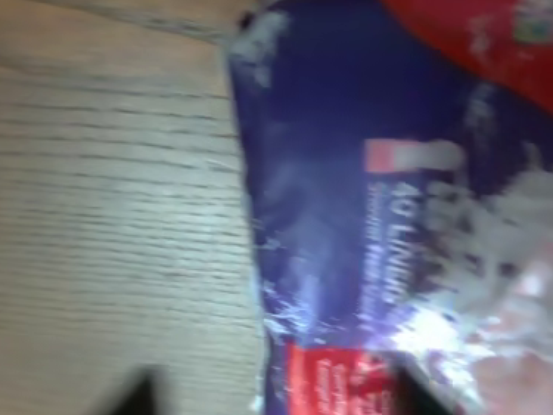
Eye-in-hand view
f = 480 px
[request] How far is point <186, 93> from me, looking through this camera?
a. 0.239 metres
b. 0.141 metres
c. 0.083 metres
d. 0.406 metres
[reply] b
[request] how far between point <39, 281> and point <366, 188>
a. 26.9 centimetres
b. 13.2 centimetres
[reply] b
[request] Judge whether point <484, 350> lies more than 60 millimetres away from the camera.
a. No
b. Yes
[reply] b
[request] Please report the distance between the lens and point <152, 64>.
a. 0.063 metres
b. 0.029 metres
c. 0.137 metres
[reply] c
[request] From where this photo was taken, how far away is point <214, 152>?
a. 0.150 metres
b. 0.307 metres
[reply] a
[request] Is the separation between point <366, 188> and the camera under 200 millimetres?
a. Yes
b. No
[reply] a
